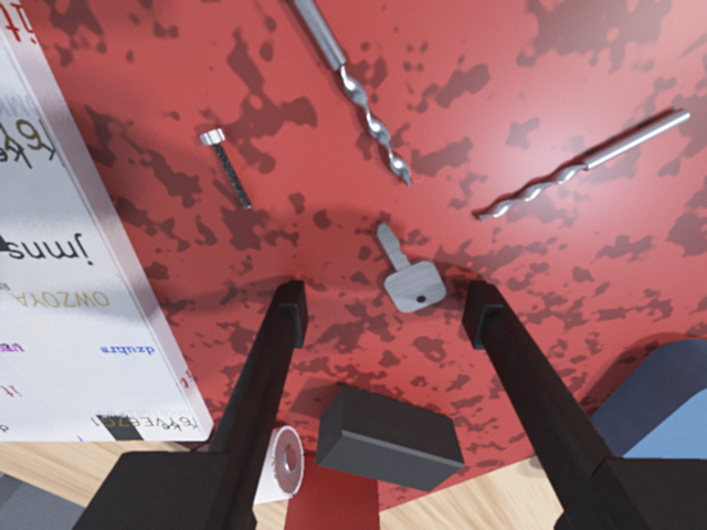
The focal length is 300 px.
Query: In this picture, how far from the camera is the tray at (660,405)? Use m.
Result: 0.133
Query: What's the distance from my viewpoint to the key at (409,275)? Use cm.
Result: 11.4
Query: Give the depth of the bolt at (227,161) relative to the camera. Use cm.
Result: 9.2
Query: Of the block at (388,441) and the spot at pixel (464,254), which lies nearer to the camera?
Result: spot at pixel (464,254)
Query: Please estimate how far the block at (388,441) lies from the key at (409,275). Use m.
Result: 0.081
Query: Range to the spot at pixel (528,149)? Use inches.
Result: 3.7
